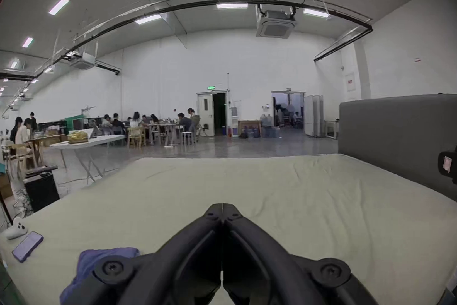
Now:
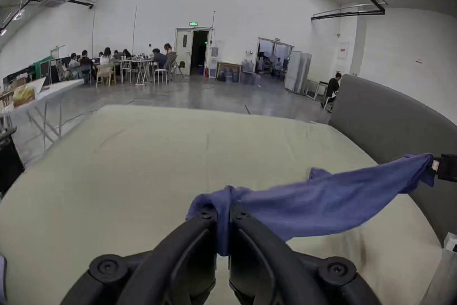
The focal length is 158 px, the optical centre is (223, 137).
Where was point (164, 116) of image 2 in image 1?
[192, 164]
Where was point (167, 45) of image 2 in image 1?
[190, 109]
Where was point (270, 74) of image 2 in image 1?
[291, 125]
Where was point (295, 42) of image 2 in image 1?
[305, 88]
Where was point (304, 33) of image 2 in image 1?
[312, 77]
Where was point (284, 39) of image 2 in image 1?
[295, 87]
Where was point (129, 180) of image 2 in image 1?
[166, 199]
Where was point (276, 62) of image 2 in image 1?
[294, 112]
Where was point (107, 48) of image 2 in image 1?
[136, 113]
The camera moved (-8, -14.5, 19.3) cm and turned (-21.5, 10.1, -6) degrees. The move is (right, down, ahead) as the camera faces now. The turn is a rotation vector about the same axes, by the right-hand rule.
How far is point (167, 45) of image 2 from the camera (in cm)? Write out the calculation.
Same point in image 1: (190, 109)
Lens distortion: too large to triangulate
Depth ≈ 465.9 cm
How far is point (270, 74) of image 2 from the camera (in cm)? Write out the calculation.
Same point in image 1: (291, 125)
Lens distortion: small
Corrected for the turn = (291, 125) rotated by (21.5, -10.1, 6) degrees = (269, 70)
Parallax in y = 70 - 74 = -4 px, too small to triangulate
Depth ≈ 778.5 cm
